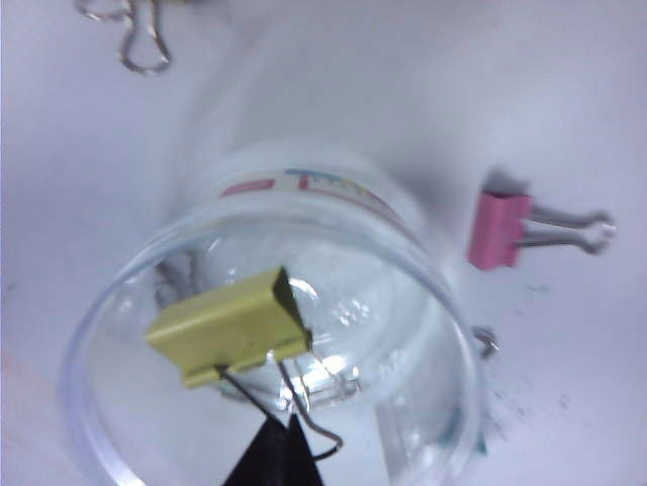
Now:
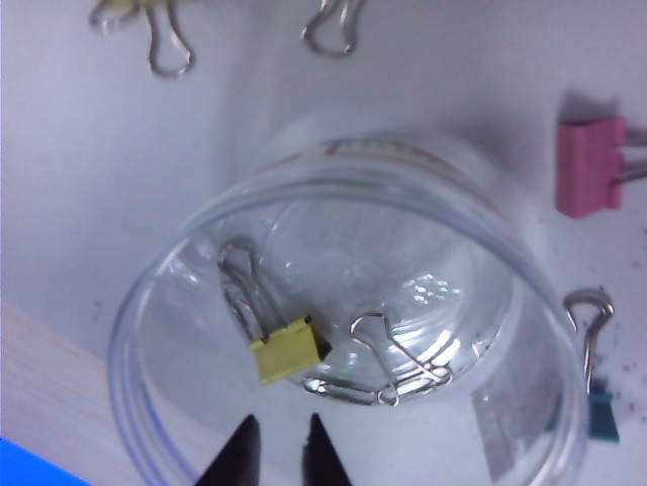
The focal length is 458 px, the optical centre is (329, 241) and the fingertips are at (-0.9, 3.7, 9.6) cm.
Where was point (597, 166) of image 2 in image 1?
[506, 231]
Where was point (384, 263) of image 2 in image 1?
[319, 288]
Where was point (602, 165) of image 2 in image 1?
[509, 231]
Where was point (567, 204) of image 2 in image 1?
[477, 257]
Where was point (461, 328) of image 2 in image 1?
[373, 350]
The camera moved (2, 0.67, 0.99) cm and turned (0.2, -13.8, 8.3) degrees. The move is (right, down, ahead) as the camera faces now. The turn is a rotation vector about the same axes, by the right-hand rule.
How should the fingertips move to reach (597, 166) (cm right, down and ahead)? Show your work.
Match in image 1: (506, 231)
Lens distortion: small
With the camera's turn undone = (506, 231) rotated by (-0.2, 13.8, -8.3) degrees = (645, 194)
Parallax in x = 645 - 597 = 48 px
Pixels from centre = 645 - 329 = 316 px
Depth = (focal length * move right - pixels from centre * move ahead) / parallax = (458 * 2 - 316 * 0.99) / 48 = (916 - 312.84) / 48 = 603.16 / 48 = 12.6 cm
Right of the camera = (x - centre x) * depth / focal length = (597 - 329) * 12.6 / 458 = 7.4 cm
Down from the camera = (y - centre y) * depth / focal length = (166 - 241) * 12.6 / 458 = -2.1 cm
From the fingertips = (right, down, depth) - fingertips = (7.4, -2.1, 12.6) - (-0.9, 3.7, 9.6) = (8.3, -5.8, 3.0) cm
Between the fingers? no
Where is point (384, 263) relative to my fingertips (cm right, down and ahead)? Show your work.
Match in image 1: (319, 288)
Lens distortion: small
With the camera's turn undone = (319, 288) rotated by (-0.2, 13.8, -8.3) degrees = (438, 284)
Parallax in x = 438 - 384 = 54 px
Pixels from centre = 438 - 329 = 109 px
Depth = (focal length * move right - pixels from centre * move ahead) / parallax = (458 * 2 - 109 * 0.99) / 54 = (916 - 107.91) / 54 = 808.09 / 54 = 15.0 cm
Right of the camera = (x - centre x) * depth / focal length = (384 - 329) * 15.0 / 458 = 1.8 cm
Down from the camera = (y - centre y) * depth / focal length = (263 - 241) * 15.0 / 458 = 0.7 cm
From the fingertips = (right, down, depth) - fingertips = (1.8, 0.7, 15.0) - (-0.9, 3.7, 9.6) = (2.7, -3.0, 5.4) cm
Between the fingers? no
